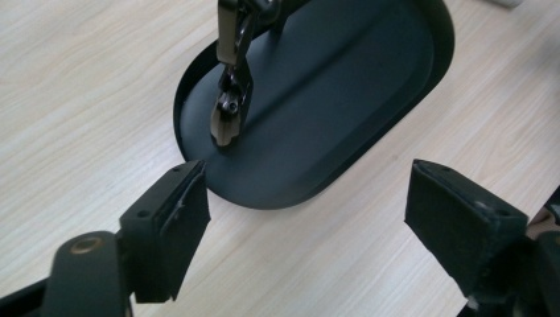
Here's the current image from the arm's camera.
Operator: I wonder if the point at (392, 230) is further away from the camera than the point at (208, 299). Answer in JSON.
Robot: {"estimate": true}
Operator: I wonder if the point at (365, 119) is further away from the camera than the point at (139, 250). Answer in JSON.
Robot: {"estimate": true}
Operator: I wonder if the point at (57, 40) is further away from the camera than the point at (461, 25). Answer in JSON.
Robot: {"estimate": false}
